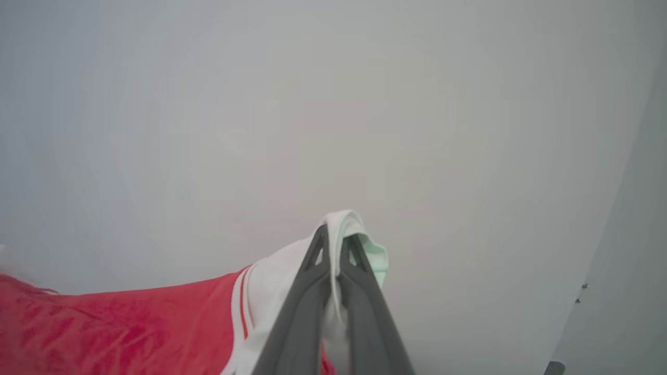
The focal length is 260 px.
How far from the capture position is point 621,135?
0.287 metres

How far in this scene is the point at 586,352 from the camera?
436mm
